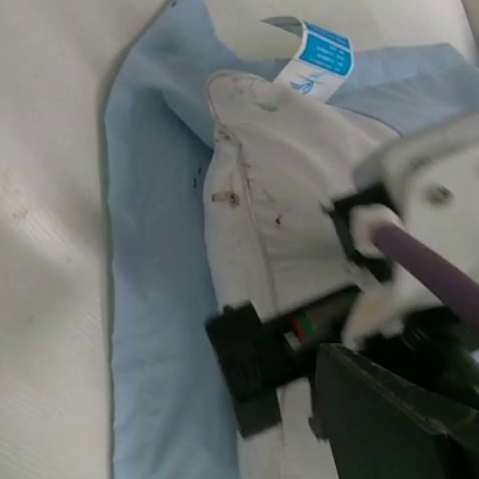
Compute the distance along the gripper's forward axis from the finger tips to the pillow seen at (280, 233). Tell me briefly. Something like 0.147 metres.
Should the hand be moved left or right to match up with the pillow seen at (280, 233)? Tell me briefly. Going by the photo, right.
